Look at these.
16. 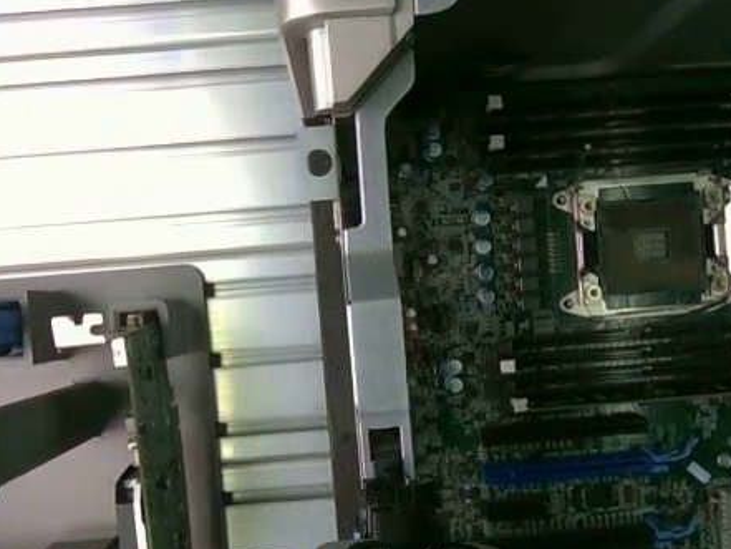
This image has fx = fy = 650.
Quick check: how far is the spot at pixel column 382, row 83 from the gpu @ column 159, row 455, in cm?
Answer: 20.1 cm
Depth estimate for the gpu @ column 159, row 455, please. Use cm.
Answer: 30.6 cm
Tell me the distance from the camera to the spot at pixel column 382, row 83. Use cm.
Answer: 21.8 cm
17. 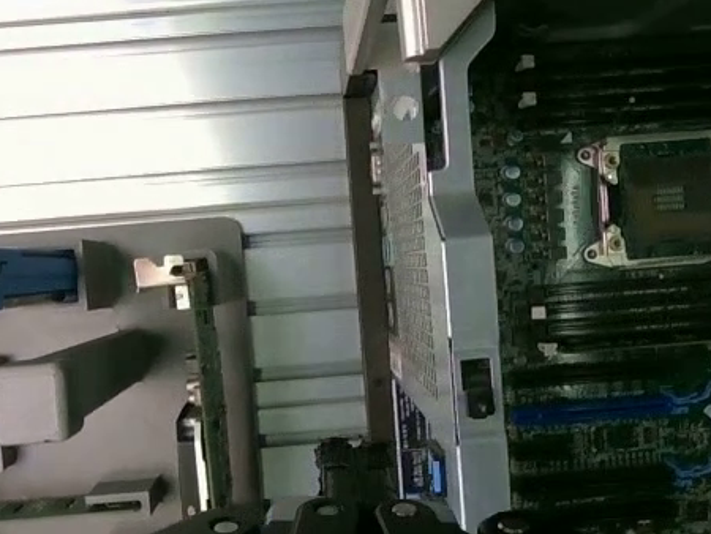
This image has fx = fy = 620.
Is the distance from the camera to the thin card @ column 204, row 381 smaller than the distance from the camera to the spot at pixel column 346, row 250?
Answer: yes
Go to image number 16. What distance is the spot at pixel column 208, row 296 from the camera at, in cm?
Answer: 36.7 cm
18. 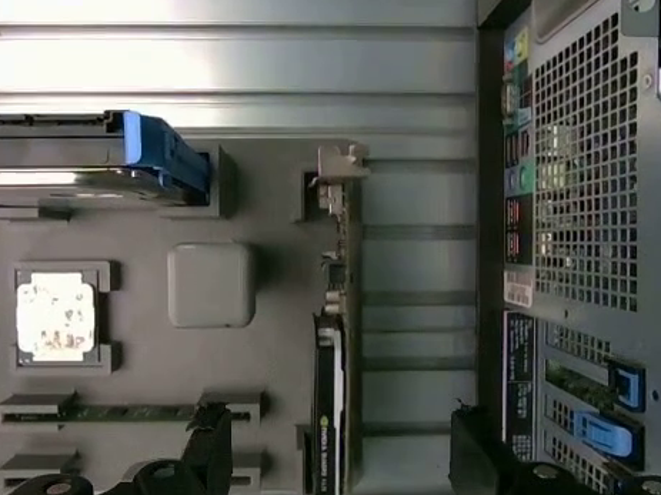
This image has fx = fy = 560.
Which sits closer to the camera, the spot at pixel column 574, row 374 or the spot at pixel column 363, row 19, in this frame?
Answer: the spot at pixel column 574, row 374
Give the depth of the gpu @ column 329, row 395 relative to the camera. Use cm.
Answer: 25.6 cm
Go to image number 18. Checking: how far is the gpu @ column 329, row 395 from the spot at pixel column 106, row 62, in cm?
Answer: 23.3 cm
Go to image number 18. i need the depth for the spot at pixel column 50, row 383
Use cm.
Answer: 31.9 cm
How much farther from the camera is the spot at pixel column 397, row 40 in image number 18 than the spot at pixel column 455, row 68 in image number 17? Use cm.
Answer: 11.5 cm
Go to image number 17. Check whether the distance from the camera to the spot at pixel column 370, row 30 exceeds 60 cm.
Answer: no
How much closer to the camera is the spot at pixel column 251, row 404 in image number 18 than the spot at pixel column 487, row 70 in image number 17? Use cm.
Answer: 4.9 cm
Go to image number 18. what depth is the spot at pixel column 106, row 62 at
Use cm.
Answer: 32.8 cm
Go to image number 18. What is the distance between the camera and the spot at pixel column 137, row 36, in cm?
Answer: 32.9 cm
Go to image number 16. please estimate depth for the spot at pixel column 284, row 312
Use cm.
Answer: 36.6 cm
